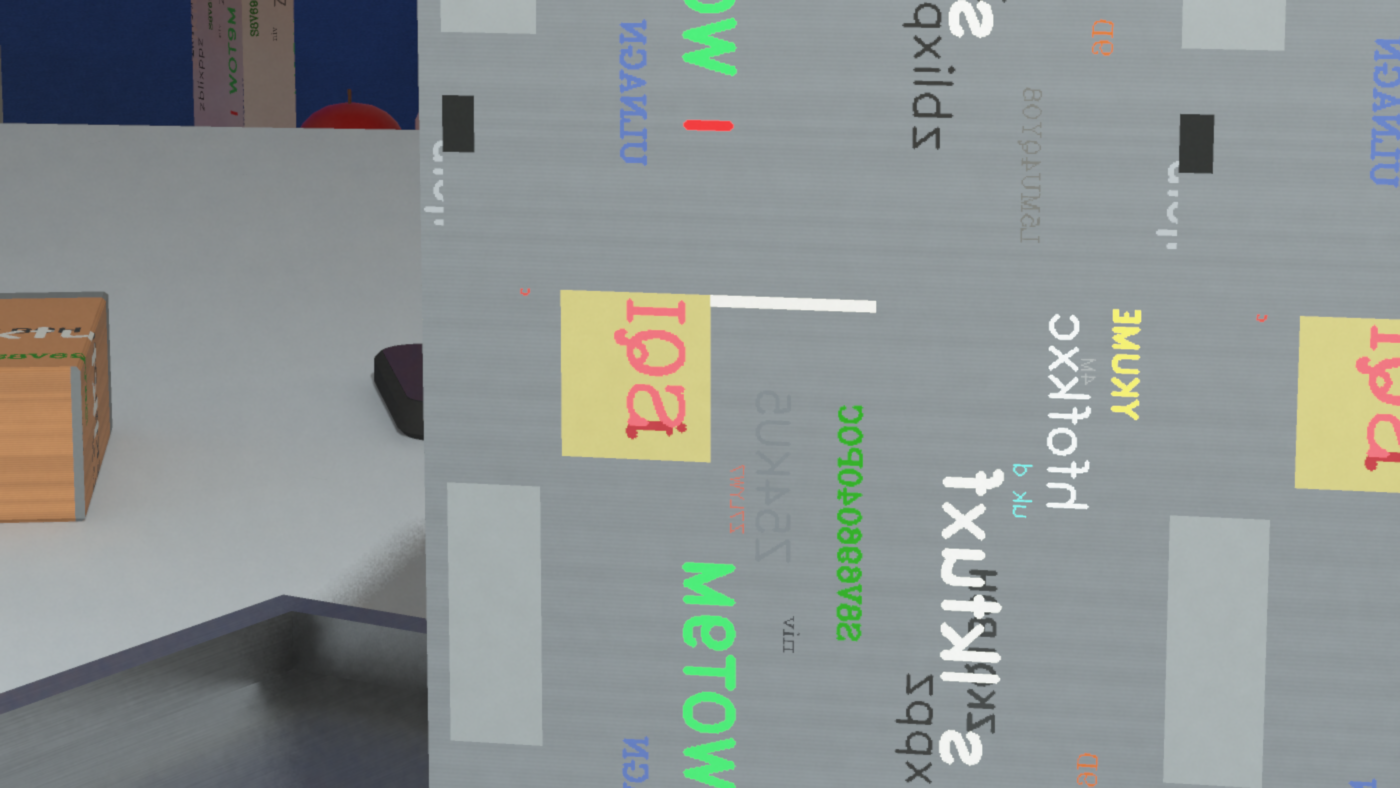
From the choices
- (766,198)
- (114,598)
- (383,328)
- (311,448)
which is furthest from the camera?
(383,328)

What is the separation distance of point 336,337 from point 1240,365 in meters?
0.574

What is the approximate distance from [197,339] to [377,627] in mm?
312

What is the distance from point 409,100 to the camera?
16.442 feet

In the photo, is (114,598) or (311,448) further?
(311,448)

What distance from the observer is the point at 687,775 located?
0.370 metres

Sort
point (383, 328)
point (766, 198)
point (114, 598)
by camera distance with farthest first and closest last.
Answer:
point (383, 328), point (114, 598), point (766, 198)

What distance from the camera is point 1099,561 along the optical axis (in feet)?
1.175

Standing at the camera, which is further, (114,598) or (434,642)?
(114,598)

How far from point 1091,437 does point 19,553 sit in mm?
384

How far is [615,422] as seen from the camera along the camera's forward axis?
0.365 metres

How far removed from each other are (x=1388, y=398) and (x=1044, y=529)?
34mm

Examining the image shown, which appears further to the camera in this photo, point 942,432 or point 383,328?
point 383,328

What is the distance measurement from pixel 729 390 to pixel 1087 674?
43 mm

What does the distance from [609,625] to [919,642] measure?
0.098 ft

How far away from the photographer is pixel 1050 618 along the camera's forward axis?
0.360 meters

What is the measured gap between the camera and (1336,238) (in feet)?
1.141

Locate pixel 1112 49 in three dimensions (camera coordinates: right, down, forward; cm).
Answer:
(3.7, -3.1, 34.8)

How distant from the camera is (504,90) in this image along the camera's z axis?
360mm

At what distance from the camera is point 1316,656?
35.6 centimetres

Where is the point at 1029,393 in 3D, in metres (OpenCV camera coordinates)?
(0.030, 0.000, 0.356)

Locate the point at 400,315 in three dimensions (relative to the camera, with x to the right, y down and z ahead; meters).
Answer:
(-0.073, -0.019, 0.937)

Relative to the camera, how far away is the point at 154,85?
4694 millimetres
